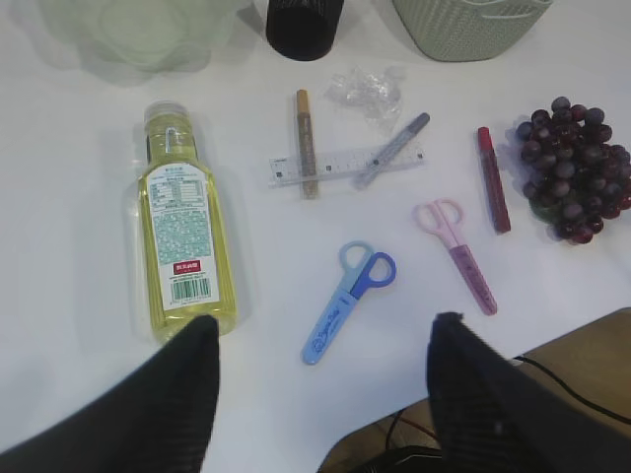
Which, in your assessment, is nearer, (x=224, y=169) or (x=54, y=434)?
(x=54, y=434)

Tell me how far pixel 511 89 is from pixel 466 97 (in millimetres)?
64

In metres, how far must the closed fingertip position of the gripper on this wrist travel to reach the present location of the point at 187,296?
0.232

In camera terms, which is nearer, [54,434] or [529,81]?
[54,434]

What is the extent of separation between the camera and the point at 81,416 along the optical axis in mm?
76

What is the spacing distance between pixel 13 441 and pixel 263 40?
17.40 inches

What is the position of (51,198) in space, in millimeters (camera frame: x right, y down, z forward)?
(-223, -18, 414)

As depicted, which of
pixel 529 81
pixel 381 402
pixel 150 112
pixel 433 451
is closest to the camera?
pixel 381 402

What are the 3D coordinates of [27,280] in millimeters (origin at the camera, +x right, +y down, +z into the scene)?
(-223, 47, 378)

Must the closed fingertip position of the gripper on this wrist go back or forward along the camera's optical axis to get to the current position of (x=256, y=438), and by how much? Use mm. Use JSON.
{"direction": "forward", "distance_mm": 236}

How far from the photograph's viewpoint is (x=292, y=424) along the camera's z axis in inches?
14.37

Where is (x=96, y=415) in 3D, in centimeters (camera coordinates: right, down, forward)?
(-3.4, 3.0, 7.6)

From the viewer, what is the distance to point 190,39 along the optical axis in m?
0.513

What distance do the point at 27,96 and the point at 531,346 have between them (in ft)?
1.690

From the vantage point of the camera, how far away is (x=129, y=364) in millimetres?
363

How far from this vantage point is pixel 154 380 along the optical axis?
87mm

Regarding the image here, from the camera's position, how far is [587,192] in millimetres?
481

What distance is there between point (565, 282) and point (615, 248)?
0.080 m

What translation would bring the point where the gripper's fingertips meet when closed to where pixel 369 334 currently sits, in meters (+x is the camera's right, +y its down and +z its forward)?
(0.042, 0.065, 0.289)

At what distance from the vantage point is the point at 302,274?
0.423 m

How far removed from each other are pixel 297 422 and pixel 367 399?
0.058 metres

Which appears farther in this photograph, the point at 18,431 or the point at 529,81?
the point at 529,81

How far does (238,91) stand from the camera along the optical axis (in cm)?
50.9

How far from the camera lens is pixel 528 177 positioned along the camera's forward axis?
526 mm

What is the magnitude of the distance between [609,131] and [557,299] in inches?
7.07

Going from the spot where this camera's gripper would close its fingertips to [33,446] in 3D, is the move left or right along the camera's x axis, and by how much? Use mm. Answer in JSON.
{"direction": "left", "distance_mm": 41}

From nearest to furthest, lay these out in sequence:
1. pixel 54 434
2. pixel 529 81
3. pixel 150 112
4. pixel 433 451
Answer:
pixel 54 434 → pixel 150 112 → pixel 529 81 → pixel 433 451
